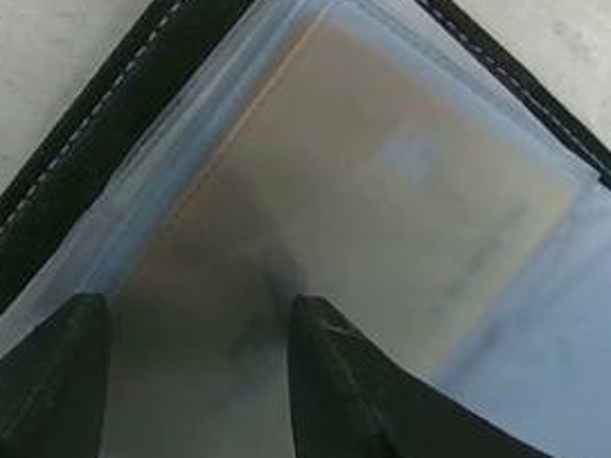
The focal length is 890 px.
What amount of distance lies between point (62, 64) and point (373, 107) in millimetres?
50

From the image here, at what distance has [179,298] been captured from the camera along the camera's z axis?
146mm

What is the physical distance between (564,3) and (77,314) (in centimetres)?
9.8

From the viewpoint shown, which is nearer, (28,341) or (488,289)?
(28,341)

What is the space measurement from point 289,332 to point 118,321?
1.12 inches

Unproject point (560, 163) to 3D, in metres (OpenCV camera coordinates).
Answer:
(0.042, -0.011, 0.152)

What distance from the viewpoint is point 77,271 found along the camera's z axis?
145 mm

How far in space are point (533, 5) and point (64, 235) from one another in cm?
9.0

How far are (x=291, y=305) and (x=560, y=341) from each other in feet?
0.182

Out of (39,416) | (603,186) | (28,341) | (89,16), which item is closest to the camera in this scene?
(39,416)

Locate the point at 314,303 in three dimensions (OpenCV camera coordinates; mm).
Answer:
(1, 11, 139)

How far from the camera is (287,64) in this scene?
0.134 metres

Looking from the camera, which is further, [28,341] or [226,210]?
[226,210]

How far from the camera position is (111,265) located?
0.143 metres

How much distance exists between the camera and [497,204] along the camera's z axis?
5.92 inches

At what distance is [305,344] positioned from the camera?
128 millimetres

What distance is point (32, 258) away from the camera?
149 millimetres

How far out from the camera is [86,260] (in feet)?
0.474

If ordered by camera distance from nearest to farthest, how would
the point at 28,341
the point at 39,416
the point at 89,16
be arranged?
the point at 39,416, the point at 28,341, the point at 89,16

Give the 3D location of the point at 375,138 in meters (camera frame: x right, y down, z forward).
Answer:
(0.011, -0.014, 0.142)

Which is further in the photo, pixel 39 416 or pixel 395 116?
pixel 395 116

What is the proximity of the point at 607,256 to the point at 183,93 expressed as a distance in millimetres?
82

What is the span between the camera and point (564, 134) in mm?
165
